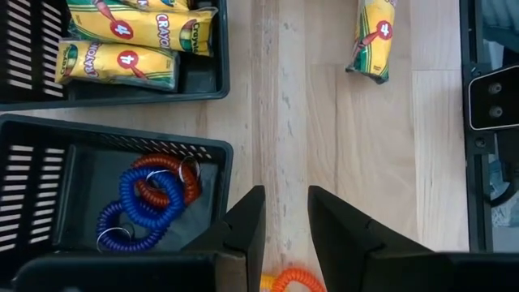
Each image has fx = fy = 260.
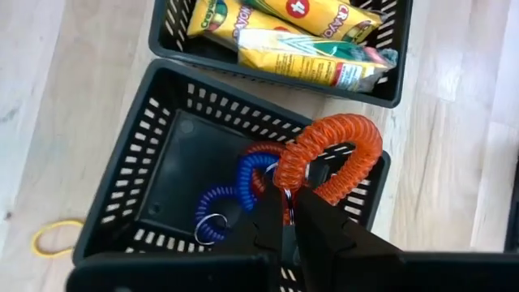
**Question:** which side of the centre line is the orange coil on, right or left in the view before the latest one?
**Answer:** left

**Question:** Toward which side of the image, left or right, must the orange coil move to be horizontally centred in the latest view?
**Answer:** left

